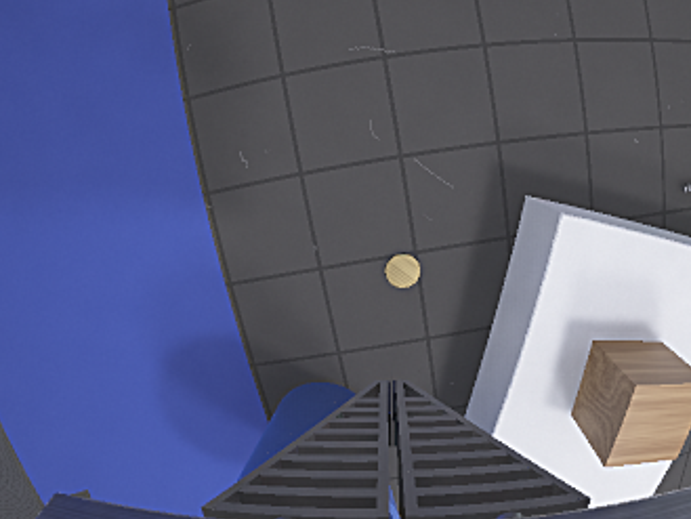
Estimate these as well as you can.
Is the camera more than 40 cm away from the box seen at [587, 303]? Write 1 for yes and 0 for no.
0
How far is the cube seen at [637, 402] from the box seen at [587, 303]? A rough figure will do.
around 5 cm
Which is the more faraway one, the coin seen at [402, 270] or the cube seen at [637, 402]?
the coin
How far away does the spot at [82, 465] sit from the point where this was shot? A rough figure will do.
around 31 cm
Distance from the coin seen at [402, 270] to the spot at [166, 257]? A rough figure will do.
around 13 cm
